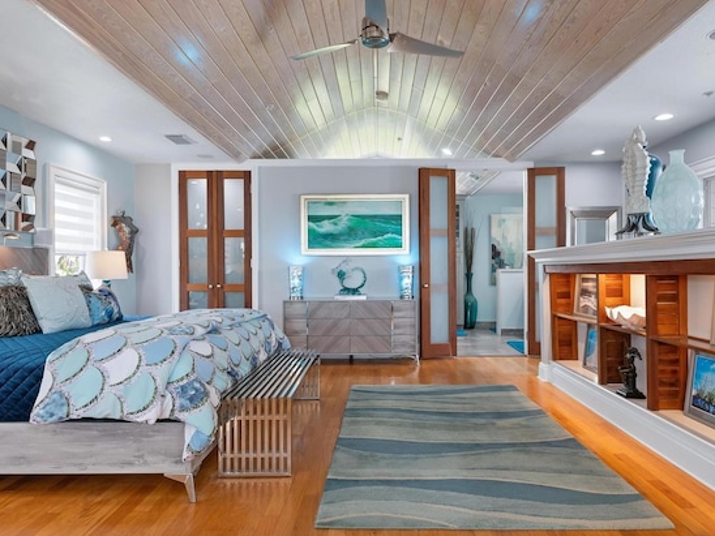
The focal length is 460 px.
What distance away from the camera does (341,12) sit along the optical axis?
359cm

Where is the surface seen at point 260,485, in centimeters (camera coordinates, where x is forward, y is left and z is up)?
(240, 49, -111)

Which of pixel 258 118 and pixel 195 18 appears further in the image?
pixel 258 118

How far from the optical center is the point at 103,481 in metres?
2.48

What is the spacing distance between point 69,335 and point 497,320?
21.2 ft

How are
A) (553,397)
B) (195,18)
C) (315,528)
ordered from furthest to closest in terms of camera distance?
(553,397)
(195,18)
(315,528)

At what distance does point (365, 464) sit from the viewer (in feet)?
8.33

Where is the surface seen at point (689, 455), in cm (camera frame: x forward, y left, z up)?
(240, -177, -100)

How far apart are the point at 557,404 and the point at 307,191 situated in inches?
149

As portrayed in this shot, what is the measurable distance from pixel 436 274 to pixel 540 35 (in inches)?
123

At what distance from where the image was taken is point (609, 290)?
3552mm

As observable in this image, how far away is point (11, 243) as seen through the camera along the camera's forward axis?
4.08 m

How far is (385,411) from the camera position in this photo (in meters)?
3.48

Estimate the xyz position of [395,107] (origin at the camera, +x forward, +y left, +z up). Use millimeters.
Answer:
(5584, -470, 1938)

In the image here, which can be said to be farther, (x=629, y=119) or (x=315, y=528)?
(x=629, y=119)

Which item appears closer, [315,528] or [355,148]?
[315,528]

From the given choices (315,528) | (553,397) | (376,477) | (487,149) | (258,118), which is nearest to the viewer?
(315,528)

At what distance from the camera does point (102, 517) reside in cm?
211

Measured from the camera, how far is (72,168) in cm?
490

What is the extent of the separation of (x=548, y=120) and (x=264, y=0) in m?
2.76

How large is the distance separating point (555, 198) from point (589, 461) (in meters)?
4.01

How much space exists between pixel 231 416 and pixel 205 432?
11.1 inches

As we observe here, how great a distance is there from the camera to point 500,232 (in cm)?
840
